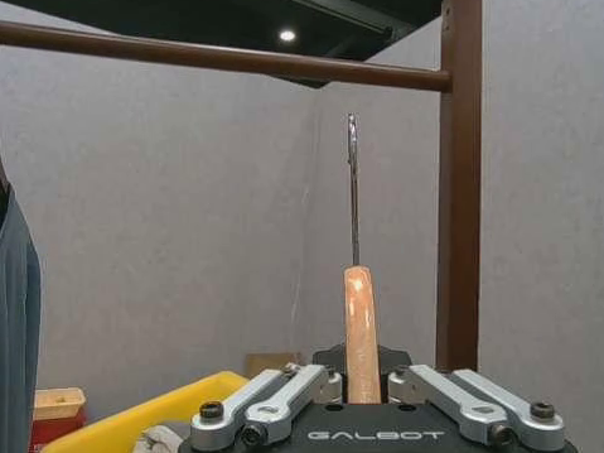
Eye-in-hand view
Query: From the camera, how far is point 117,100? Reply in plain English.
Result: 2.21 metres or so.
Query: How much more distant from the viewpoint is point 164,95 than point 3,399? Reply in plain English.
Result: The gap is 1.73 metres.
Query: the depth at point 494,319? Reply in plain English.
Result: Roughly 1.46 metres from the viewpoint.
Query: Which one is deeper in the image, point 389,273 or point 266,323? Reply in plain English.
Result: Point 266,323 is more distant.
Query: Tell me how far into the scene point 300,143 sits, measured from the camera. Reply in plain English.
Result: It's roughly 2.60 metres from the lens.
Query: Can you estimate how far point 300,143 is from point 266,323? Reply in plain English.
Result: Close to 0.94 metres.
